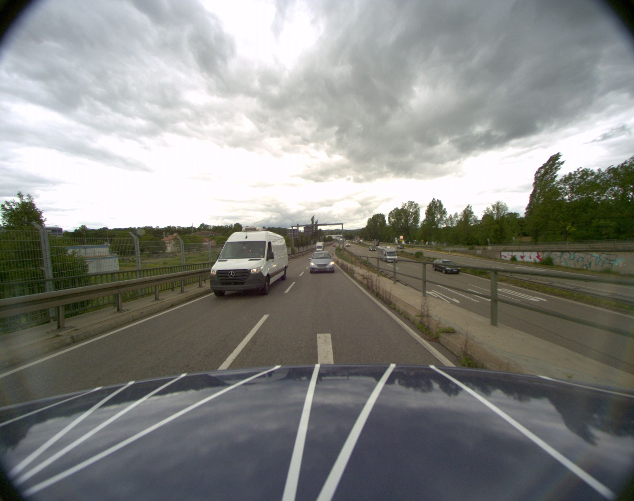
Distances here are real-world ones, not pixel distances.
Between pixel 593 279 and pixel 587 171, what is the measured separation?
26494 millimetres

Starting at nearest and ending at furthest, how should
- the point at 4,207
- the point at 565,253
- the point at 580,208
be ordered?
the point at 4,207 → the point at 565,253 → the point at 580,208

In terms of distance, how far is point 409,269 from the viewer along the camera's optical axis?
32.7 meters

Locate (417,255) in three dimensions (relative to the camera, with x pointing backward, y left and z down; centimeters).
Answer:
(-4578, -2045, 41)

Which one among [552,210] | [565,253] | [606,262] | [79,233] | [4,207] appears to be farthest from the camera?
[552,210]

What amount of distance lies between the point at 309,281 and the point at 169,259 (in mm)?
6667

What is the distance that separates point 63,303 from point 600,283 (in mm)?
36842

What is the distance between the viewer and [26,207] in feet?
21.6

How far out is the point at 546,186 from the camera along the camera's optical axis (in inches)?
1876

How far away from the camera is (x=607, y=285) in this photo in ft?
69.4

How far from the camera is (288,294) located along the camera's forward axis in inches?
354

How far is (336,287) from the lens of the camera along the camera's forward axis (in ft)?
31.9

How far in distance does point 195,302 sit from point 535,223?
60.3 meters

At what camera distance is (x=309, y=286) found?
35.3 feet

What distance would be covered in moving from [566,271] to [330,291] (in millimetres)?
36951

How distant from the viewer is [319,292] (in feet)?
29.6

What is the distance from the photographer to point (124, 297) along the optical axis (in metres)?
5.85

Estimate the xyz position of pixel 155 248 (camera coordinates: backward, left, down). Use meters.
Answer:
(-8.39, 6.13, -0.17)

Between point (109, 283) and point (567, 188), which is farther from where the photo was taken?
point (567, 188)

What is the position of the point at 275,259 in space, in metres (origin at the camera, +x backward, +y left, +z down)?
(-10.26, 1.96, 0.32)

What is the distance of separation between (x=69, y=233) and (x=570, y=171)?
6105 cm

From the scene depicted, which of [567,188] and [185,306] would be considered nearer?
[185,306]
